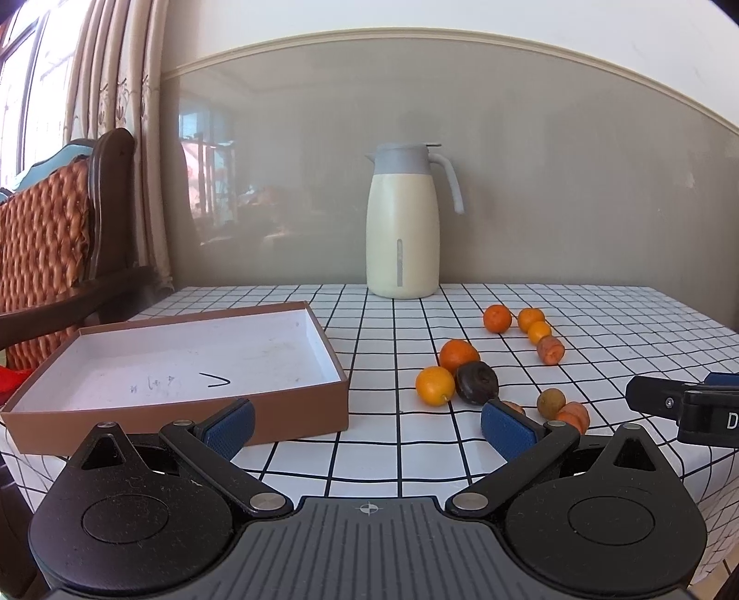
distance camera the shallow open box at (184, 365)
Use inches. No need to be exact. 14 in
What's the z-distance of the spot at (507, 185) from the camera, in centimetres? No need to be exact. 64 cm
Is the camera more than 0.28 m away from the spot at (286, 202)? yes
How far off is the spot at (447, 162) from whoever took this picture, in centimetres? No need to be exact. 53 cm
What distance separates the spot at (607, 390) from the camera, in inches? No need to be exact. 11 in
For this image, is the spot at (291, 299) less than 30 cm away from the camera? no
